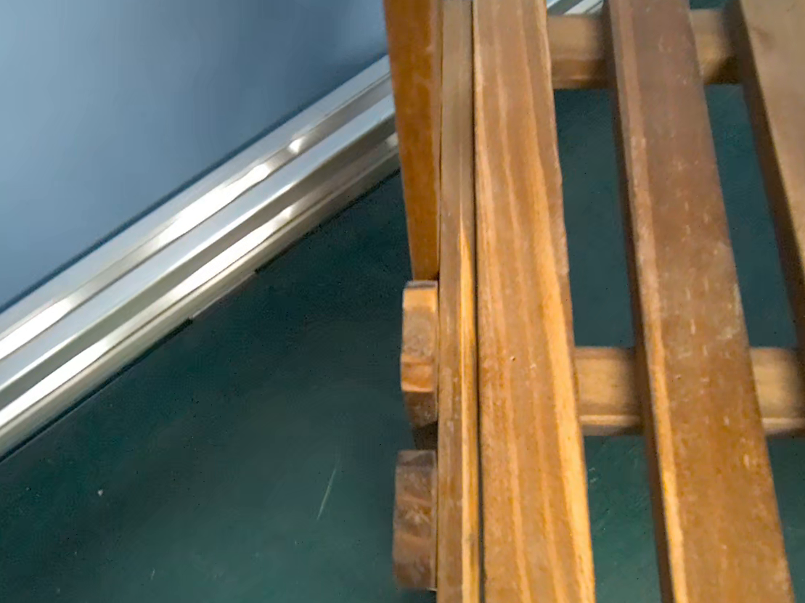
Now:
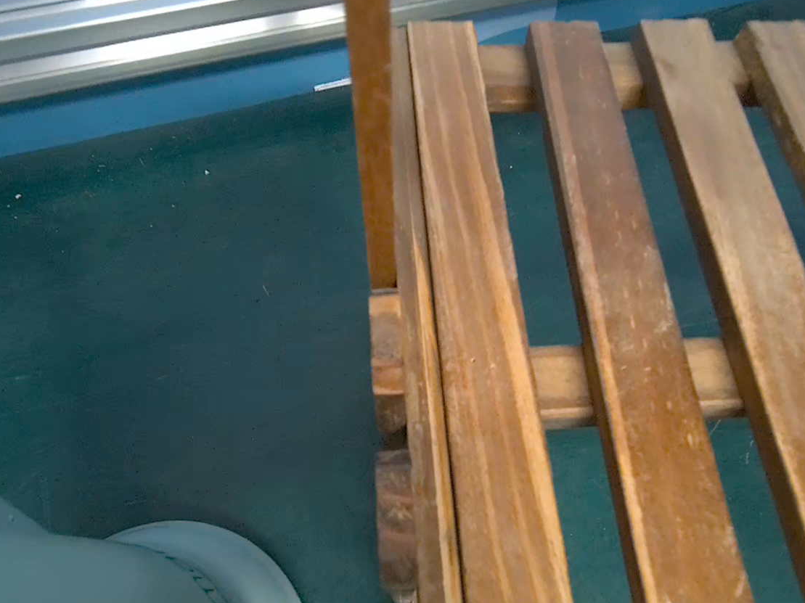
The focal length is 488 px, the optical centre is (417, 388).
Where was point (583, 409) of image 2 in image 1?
moved
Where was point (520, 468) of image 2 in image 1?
moved
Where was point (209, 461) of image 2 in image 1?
out of view
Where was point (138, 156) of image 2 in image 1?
[31, 517]
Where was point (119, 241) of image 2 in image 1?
out of view
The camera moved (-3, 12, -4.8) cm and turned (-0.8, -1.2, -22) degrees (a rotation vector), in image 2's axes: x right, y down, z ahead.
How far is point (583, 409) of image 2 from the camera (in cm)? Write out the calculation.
In image 1: it moved, so can't triangulate
Depth by eye ≈ 12.5 cm
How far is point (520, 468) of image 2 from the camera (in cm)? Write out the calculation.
In image 1: it moved, so can't triangulate
Depth by eye ≈ 11.3 cm
